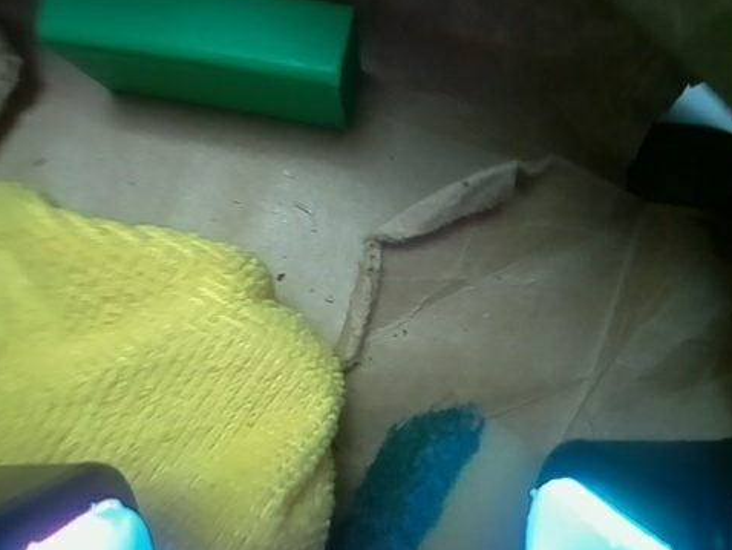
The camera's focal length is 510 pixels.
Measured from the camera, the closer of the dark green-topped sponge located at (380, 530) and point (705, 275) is the dark green-topped sponge located at (380, 530).
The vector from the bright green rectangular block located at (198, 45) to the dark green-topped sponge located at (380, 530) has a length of 4 inches.
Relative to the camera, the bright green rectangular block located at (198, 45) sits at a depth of 4 inches.
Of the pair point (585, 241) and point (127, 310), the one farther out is point (585, 241).
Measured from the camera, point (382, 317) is 4 inches away.
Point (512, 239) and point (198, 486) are 3 inches apart.
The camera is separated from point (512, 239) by 4 inches.
